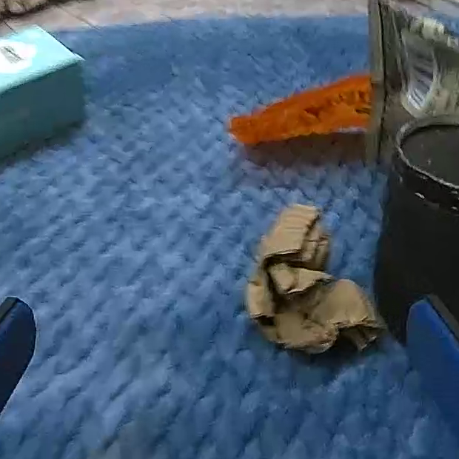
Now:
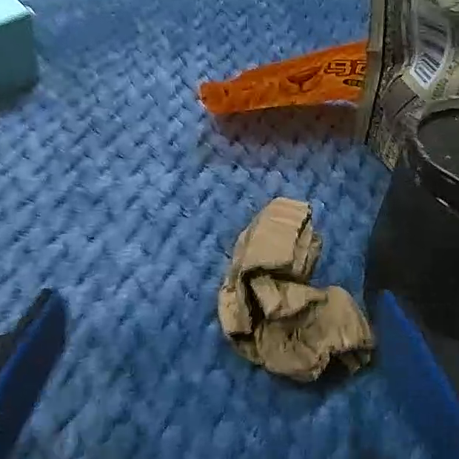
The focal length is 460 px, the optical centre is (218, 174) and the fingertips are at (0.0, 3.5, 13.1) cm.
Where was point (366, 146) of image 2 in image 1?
[378, 166]
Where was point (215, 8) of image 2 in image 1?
[243, 51]
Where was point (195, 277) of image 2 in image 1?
[228, 277]
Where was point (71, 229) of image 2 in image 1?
[121, 241]
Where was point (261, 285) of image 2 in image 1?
[278, 271]
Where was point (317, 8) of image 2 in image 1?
[335, 45]
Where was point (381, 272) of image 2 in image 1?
[386, 269]
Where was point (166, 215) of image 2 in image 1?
[203, 228]
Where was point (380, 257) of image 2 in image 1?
[385, 256]
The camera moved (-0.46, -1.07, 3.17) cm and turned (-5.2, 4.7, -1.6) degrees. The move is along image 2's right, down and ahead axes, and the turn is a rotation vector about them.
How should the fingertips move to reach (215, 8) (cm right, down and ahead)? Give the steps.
In image 1: (243, 51)
Lens distortion: small
Without the rotation = (243, 51) rotated by (5.2, -4.7, 1.6) degrees = (210, 5)
Parallax in x = 210 - 215 = -5 px, too small to triangulate
Depth ≈ 30.9 cm
Right of the camera ≈ -0.3 cm
Down from the camera ≈ -11.7 cm
From the fingertips = (right, down, depth) - fingertips = (-0.3, -11.7, 30.9) - (0.0, 3.5, 13.1) = (-0.3, -15.2, 17.8) cm
Between the fingers? no
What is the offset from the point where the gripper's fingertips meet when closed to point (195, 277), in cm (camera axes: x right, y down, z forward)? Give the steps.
In image 1: (228, 277)
Lens distortion: small
Without the rotation = (228, 277) rotated by (5.2, -4.7, 1.6) degrees = (188, 234)
Parallax in y = 234 - 277 = -43 px
Pixels from centre = 234 - 174 = 60 px
Depth = (focal length × move down - pixels from centre × move ahead) / parallax = (460 × (-1.07) - 60 × 3.17) / (-43) = (-492.2 - 190.2) / (-43) = -682.4 / (-43) = 15.9 cm
Right of the camera = (x - centre x) × depth / focal length = (195 - 218) × 15.9 / 460 = -0.8 cm
Down from the camera = (y - centre y) × depth / focal length = (277 - 174) × 15.9 / 460 = 3.6 cm
From the fingertips = (right, down, depth) - fingertips = (-0.8, 3.6, 15.9) - (0.0, 3.5, 13.1) = (-0.8, 0.1, 2.8) cm
Between the fingers? no
